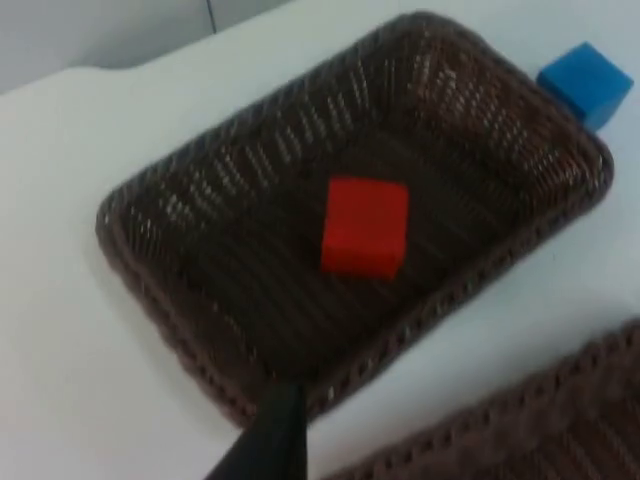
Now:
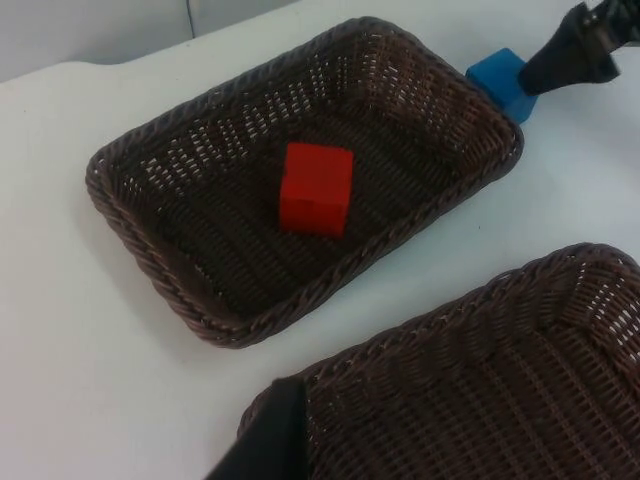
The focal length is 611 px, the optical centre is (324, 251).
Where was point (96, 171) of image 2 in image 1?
[107, 219]
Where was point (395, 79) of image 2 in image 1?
[452, 84]
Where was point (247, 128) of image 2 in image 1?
[280, 152]
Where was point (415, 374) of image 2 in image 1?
[488, 459]
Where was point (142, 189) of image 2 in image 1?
[162, 232]
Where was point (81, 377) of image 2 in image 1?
[101, 454]
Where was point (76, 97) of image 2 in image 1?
[86, 111]
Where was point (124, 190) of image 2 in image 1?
[141, 238]
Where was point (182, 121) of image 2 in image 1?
[205, 154]
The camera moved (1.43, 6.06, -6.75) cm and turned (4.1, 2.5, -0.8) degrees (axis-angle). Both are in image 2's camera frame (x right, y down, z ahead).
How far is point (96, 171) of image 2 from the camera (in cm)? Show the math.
Same point in image 1: (107, 219)
Lens distortion: small
Corrected for the turn = (107, 219) rotated by (-4.1, -2.5, 0.8) degrees = (77, 259)
Parallax in y = 259 - 171 = 88 px
Pixels from centre = 259 - 251 = 8 px
Depth = (focal length × move down - pixels from centre × move ahead) / parallax = (611 × 6.06 - 8 × (-6.75)) / 88 = (3702.66 - (-54)) / 88 = 3756.66 / 88 = 42.7 cm
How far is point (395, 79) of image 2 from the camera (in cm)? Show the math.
Same point in image 1: (452, 84)
Lens distortion: small
Corrected for the turn = (452, 84) rotated by (-4.1, -2.5, 0.8) degrees = (424, 133)
Parallax in y = 133 - 79 = 54 px
Pixels from centre = 133 - 251 = -118 px
Depth = (focal length × move down - pixels from centre × move ahead) / parallax = (611 × 6.06 - (-118) × (-6.75)) / 54 = (3702.66 - 796.5) / 54 = 2906.16 / 54 = 53.8 cm
